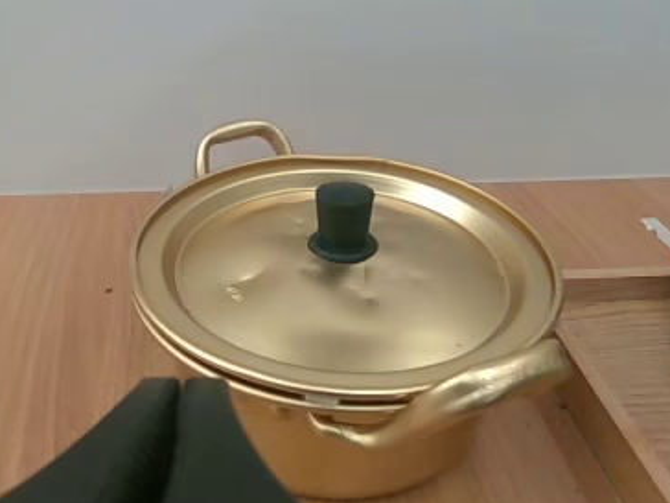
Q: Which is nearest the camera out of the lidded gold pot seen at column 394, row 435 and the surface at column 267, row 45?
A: lidded gold pot seen at column 394, row 435
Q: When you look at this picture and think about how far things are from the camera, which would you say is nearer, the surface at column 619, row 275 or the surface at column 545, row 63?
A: surface at column 619, row 275
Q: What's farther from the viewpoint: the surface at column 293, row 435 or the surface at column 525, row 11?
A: surface at column 525, row 11
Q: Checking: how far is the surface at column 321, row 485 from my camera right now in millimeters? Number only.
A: 268
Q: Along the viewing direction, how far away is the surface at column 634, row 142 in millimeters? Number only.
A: 531
